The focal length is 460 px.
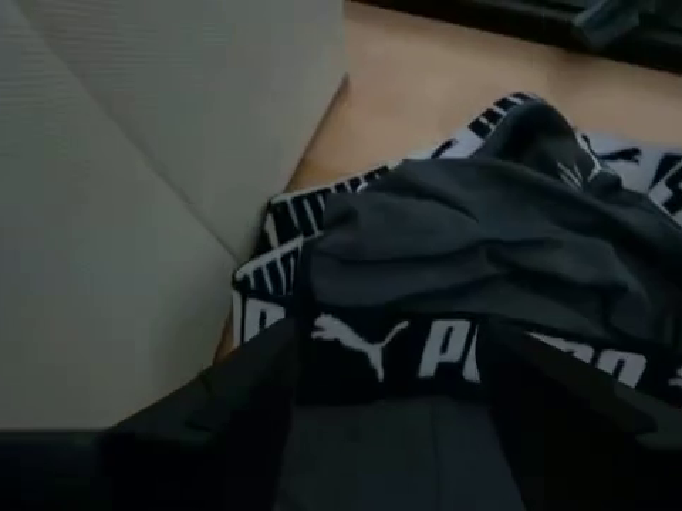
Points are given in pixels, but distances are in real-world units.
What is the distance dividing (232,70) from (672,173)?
0.207 meters

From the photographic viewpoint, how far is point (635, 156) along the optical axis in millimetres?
234

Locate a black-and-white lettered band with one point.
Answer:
(445,349)

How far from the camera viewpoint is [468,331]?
0.164 metres

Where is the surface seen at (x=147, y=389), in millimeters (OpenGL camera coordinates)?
(-76, -53, -181)

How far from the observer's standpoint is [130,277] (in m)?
0.154

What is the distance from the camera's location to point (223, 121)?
0.182 metres

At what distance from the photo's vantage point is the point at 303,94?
0.809 feet

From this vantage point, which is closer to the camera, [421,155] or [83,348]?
[83,348]

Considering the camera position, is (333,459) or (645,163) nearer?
(333,459)

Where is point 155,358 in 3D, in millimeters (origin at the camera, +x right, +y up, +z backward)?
(-73, -40, -181)

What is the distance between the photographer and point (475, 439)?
18.0 cm

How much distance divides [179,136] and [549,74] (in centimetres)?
23.3

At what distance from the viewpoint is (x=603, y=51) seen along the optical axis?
0.283 m

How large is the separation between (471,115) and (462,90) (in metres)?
0.020

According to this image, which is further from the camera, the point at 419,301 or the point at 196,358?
the point at 196,358

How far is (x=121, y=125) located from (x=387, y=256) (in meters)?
0.109

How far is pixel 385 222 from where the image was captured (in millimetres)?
205
